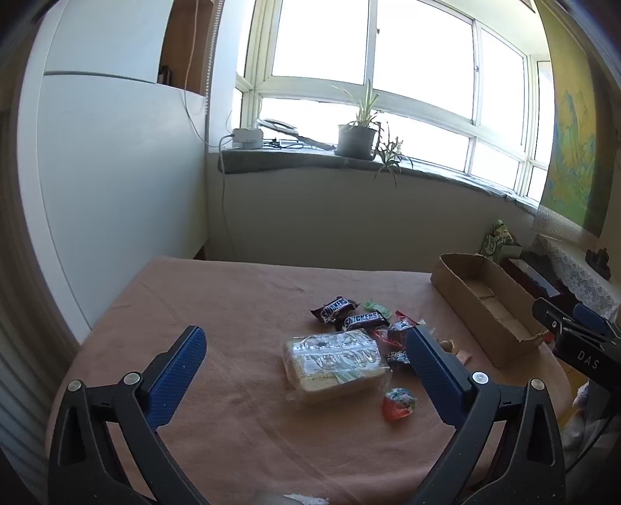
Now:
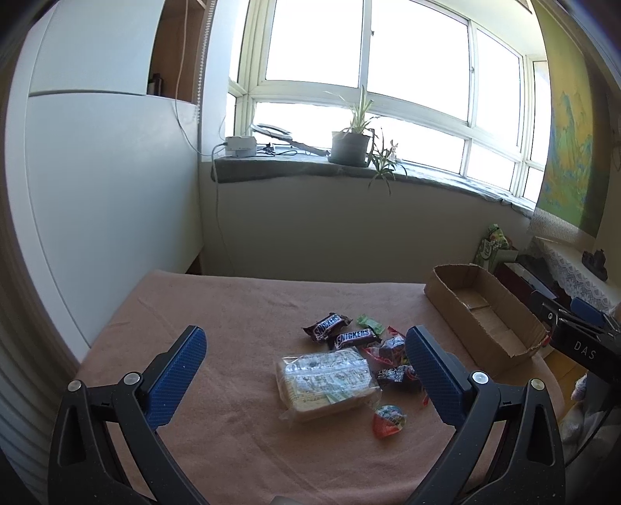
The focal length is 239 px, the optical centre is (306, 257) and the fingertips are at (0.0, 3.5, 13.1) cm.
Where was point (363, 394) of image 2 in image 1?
[373, 374]
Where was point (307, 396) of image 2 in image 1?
[315, 374]
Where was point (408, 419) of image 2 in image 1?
[418, 402]
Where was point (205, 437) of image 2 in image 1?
[206, 420]
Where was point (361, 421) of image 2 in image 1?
[370, 403]
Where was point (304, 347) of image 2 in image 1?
[312, 328]
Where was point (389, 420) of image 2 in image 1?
[399, 403]
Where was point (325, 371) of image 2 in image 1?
[333, 350]
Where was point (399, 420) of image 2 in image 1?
[410, 402]
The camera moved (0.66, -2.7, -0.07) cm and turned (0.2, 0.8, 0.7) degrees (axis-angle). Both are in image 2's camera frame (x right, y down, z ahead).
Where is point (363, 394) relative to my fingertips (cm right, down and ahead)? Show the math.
Match in image 1: (373, 374)
Lens distortion: too large to triangulate
Depth ≈ 23.2 cm
Right of the camera ≈ 6.5 cm
Down from the camera ≈ 15.4 cm
Offset = (right, down, depth) - fingertips = (6.5, 15.4, 23.2) - (0.0, 3.5, 13.1) = (6.5, 11.9, 10.1) cm
Would closing now pinch that exact spot? no
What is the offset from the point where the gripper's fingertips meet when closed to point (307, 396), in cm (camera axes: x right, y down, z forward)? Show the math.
Match in image 1: (315, 374)
Lens distortion: too large to triangulate
Depth ≈ 22.8 cm
Right of the camera ≈ 0.1 cm
Down from the camera ≈ 15.0 cm
Offset = (right, down, depth) - fingertips = (0.1, 15.0, 22.8) - (0.0, 3.5, 13.1) = (0.1, 11.5, 9.7) cm
Would closing now pinch that exact spot? no
